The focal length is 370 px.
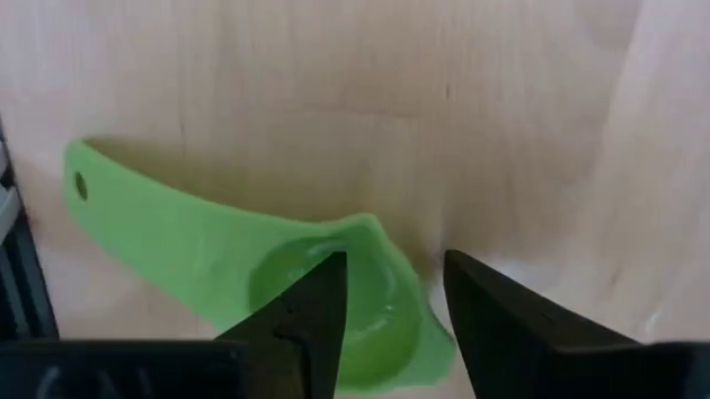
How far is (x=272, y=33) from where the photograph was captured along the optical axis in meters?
0.103

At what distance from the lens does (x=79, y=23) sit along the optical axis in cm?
11.3

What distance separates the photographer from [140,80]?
0.116 meters

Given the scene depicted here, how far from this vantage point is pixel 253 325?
0.063 meters

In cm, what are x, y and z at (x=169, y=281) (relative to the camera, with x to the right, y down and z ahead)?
(-6.3, 2.8, 12.4)

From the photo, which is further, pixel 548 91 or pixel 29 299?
pixel 29 299

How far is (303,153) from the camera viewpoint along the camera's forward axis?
0.113m

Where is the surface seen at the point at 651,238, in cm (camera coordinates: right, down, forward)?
(8.5, 1.1, 10.2)

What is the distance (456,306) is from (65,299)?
0.165 meters

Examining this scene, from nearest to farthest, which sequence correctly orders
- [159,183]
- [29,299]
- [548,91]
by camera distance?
[548,91], [159,183], [29,299]

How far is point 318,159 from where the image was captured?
0.371 ft

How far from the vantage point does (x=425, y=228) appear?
0.373 ft

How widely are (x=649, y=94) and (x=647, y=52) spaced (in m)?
0.010

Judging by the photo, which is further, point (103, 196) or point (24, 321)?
point (24, 321)

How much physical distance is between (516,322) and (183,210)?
0.099 meters

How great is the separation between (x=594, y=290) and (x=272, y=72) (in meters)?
0.118

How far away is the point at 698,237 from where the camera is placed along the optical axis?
10.0 centimetres
